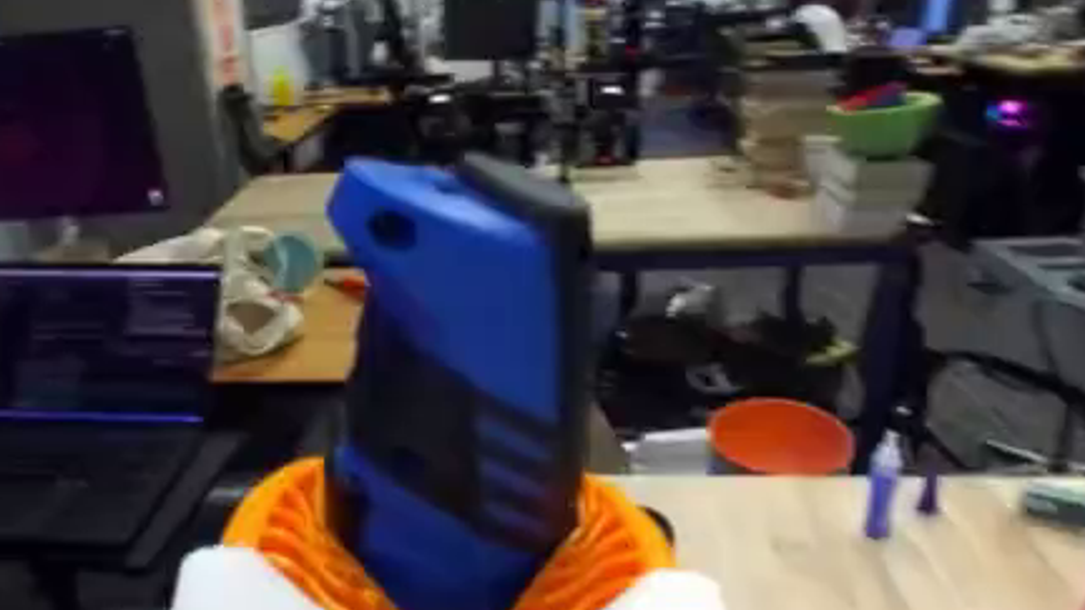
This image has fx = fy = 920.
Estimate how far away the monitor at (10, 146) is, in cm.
173.8
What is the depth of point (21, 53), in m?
1.67
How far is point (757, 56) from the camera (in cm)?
247.0
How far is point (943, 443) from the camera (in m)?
2.55
